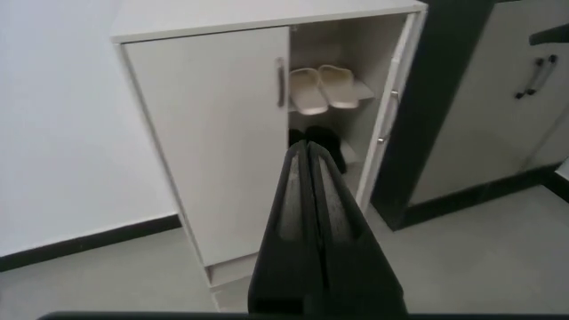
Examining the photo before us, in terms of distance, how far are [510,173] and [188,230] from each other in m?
1.168

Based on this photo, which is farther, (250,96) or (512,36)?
(512,36)

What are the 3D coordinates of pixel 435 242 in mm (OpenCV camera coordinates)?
(560, 291, 1068)

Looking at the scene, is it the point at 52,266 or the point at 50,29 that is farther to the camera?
the point at 52,266

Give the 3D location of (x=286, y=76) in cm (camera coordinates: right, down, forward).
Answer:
(0.7, -15.3, 51.3)

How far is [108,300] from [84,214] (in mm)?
286

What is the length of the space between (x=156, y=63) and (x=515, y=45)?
0.754 m

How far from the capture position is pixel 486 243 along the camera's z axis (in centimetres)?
107.3

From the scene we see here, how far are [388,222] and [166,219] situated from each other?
82.9 centimetres

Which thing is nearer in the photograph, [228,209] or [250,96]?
[250,96]

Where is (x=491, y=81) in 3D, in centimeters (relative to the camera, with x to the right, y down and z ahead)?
(50.7, -19.9, 70.6)

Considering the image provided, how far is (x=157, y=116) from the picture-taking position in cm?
49.0

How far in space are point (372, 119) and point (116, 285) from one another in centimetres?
94.3

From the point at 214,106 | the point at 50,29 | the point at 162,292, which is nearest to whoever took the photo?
the point at 214,106

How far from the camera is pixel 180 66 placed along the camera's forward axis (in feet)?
1.475

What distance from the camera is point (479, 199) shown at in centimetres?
116.3

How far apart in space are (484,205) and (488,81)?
2.292 feet

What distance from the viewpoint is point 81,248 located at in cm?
102.6

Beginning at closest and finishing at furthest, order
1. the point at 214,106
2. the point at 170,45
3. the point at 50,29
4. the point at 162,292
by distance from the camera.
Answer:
the point at 170,45 → the point at 214,106 → the point at 50,29 → the point at 162,292

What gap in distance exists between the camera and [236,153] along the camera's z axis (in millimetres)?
599

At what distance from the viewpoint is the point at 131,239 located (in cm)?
106.3

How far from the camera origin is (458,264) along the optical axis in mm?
1012

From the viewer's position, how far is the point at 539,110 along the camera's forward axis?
86.9cm
